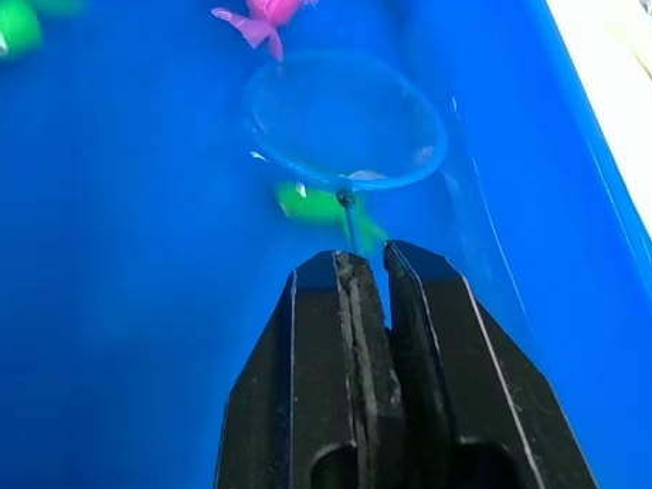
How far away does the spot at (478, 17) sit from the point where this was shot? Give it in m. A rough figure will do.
0.19 m
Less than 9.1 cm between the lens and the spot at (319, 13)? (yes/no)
no
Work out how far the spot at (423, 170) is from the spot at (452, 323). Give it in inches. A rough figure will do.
5 in
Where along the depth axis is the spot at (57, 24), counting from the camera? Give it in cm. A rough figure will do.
16 cm
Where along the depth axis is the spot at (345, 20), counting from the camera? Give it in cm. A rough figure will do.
22 cm
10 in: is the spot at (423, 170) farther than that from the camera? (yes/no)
no
